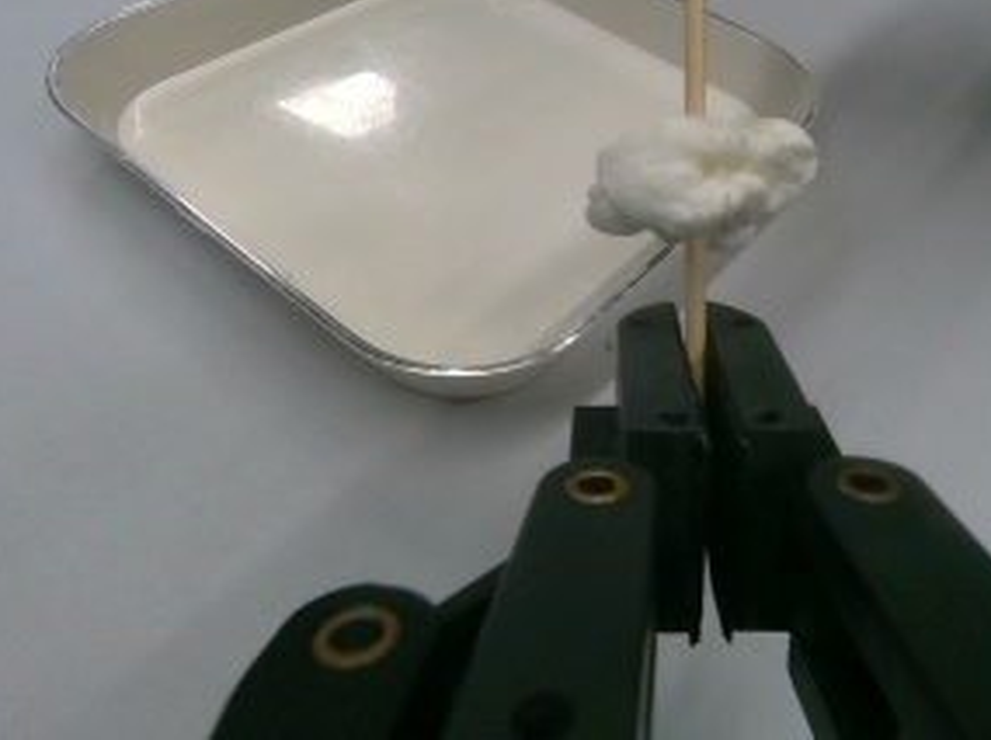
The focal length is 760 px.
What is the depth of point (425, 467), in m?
0.142
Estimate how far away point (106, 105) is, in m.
0.184
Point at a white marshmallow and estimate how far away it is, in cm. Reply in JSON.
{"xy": [700, 175], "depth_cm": 7.5}
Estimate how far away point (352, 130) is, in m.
0.198
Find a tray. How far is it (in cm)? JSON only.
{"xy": [366, 99], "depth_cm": 20.6}
